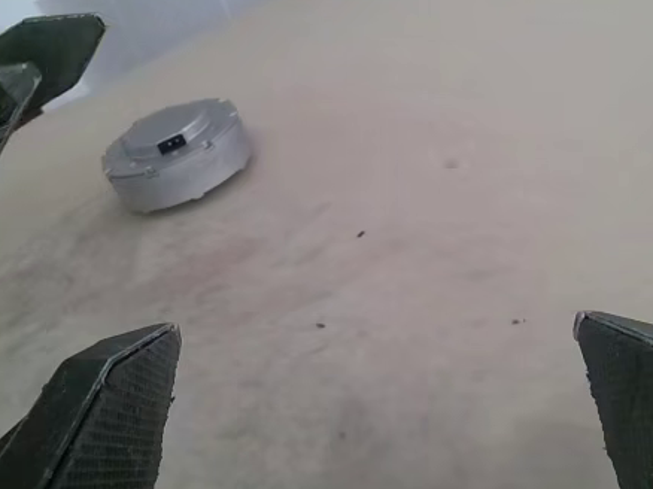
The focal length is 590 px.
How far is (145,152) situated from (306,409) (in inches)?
8.50

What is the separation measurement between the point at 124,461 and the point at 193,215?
285mm

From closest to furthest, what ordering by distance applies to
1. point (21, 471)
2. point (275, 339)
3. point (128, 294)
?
point (21, 471) → point (275, 339) → point (128, 294)

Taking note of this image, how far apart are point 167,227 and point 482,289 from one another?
204 millimetres

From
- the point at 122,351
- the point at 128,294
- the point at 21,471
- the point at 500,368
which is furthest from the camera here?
the point at 128,294

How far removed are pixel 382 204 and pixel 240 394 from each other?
0.12 metres

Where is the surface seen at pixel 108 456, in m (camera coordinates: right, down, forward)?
(-0.027, 0.026, 0.070)

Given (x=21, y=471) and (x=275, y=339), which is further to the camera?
(x=275, y=339)

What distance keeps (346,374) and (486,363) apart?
1.93 inches

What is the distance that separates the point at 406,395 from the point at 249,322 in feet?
0.28

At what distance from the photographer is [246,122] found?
0.44 metres

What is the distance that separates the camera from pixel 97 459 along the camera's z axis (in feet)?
0.22

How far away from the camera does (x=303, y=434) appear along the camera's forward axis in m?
0.19

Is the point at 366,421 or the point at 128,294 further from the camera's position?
the point at 128,294

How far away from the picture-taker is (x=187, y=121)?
357 mm

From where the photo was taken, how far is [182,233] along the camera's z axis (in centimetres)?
33.8

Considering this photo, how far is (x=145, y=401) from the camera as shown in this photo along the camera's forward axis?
0.09m

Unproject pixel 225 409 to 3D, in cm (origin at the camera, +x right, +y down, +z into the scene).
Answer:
(-3.7, 6.1, 21.2)

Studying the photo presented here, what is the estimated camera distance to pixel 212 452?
19.7 centimetres

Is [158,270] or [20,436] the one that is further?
[158,270]

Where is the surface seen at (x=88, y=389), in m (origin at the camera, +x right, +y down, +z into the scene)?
(-0.029, 0.018, 0.071)

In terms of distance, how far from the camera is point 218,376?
0.749 feet

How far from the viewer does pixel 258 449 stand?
0.19 m
